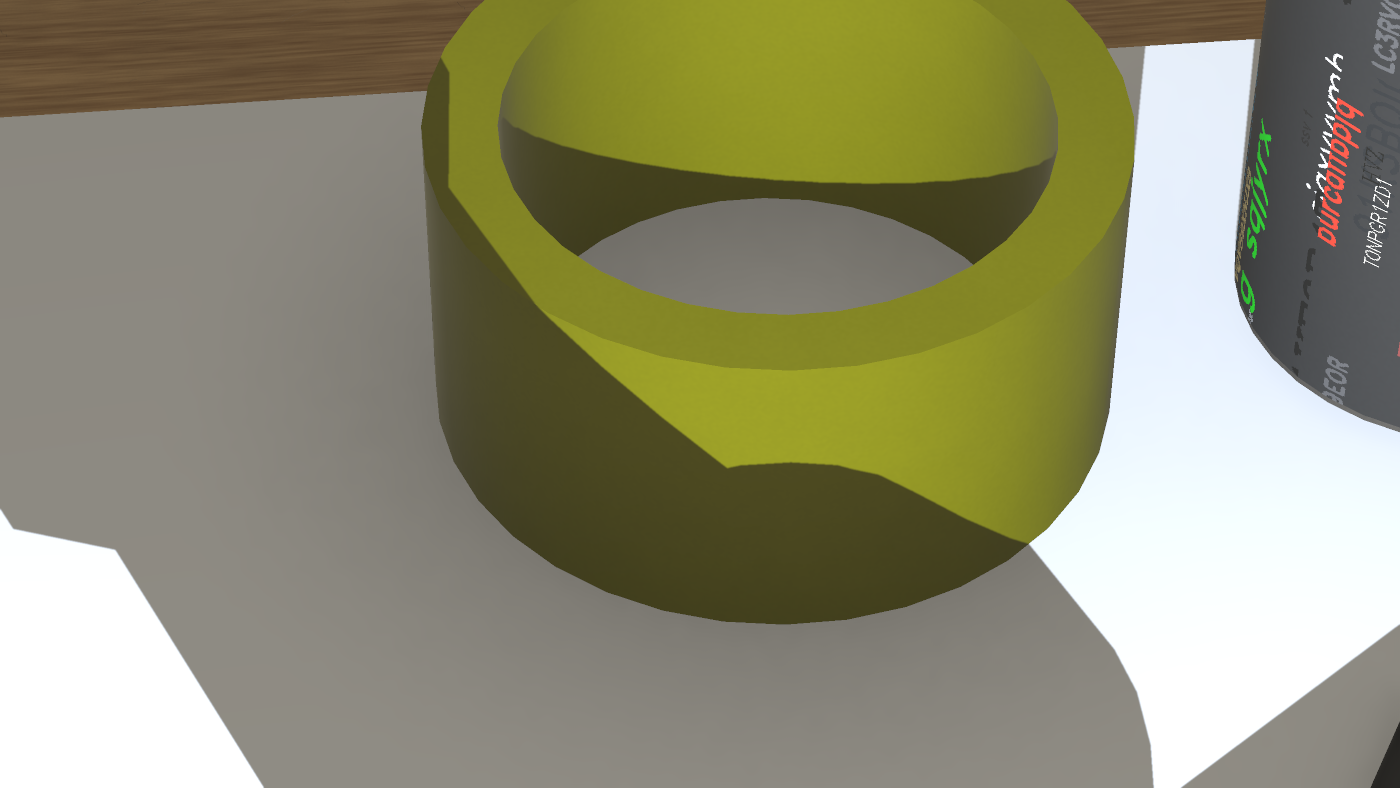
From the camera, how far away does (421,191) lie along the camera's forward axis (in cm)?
63.5

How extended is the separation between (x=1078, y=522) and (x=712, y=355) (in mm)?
72

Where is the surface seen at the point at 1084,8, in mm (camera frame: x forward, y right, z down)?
(1713, 156, -156)

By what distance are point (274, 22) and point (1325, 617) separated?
1175mm

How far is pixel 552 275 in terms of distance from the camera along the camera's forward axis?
55.1cm

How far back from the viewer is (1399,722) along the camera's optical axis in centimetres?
55.4

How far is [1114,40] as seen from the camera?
169.9 centimetres

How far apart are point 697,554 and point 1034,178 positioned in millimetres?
76

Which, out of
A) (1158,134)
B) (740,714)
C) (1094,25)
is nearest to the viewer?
(740,714)

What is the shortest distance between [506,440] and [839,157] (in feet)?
0.272

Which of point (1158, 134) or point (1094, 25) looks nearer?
point (1158, 134)

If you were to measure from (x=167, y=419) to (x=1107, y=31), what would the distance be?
1.139 metres

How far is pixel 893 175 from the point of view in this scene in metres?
0.625

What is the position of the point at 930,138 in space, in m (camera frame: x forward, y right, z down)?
(0.615, 0.034, -0.037)

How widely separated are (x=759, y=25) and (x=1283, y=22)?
3.17 inches

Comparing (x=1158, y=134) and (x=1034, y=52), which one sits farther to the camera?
(x=1158, y=134)

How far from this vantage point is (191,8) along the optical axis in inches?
67.39

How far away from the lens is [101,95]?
167.3 centimetres

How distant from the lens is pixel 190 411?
1.973 ft

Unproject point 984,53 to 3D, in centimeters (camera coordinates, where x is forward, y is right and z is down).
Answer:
(59.6, 4.0, -4.8)

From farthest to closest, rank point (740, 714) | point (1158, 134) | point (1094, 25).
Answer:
point (1094, 25) > point (1158, 134) > point (740, 714)

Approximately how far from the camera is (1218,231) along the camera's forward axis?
0.629 meters
